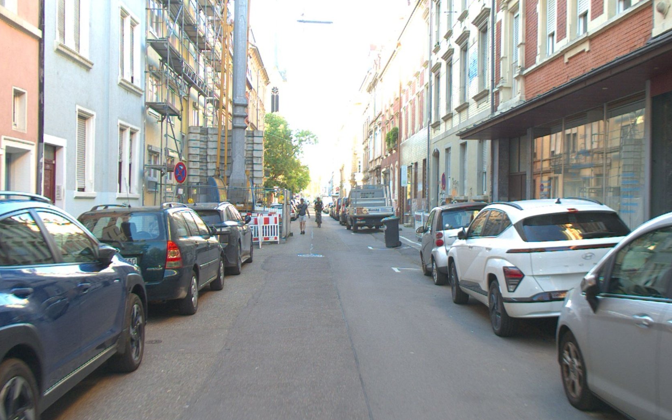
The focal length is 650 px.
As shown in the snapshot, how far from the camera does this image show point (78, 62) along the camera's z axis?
16.7m

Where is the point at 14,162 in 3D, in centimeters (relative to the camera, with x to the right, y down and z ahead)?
(-683, -96, 1417)

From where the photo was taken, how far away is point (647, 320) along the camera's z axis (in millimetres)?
3964

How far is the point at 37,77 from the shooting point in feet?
46.7

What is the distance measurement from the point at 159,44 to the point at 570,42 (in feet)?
46.4

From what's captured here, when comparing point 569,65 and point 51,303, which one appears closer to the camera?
point 51,303

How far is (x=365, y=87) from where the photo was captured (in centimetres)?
7612

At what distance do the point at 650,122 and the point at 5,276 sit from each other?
33.0ft

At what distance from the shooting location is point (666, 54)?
29.9ft

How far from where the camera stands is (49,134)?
49.2 ft

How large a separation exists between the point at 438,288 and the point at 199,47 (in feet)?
63.0

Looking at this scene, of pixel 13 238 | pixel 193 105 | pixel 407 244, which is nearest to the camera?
pixel 13 238

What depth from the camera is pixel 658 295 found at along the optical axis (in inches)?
155

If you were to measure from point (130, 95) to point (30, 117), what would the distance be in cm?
706

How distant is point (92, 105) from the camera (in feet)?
58.6

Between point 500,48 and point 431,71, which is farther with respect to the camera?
point 431,71

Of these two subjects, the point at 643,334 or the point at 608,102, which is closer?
the point at 643,334

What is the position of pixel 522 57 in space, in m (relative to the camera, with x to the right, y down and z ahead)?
(5.32, -4.15, 18.45)

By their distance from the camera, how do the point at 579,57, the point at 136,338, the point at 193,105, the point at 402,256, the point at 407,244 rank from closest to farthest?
the point at 136,338 → the point at 579,57 → the point at 402,256 → the point at 407,244 → the point at 193,105

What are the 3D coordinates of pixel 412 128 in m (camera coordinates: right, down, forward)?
(4.92, -4.95, 41.54)

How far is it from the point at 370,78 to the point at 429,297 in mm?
61442

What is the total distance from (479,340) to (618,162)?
23.3ft

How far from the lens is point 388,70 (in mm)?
52668
